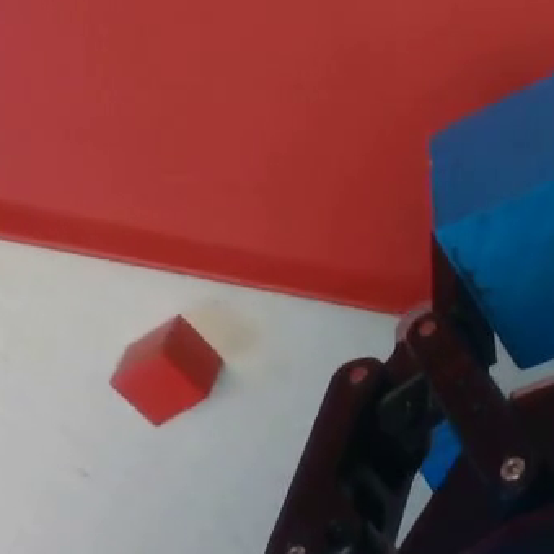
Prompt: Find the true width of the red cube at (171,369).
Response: Around 3.9 cm across.

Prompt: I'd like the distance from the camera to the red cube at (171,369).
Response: I'd estimate 40.1 cm.

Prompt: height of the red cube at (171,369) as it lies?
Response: I'd say 2.8 cm.

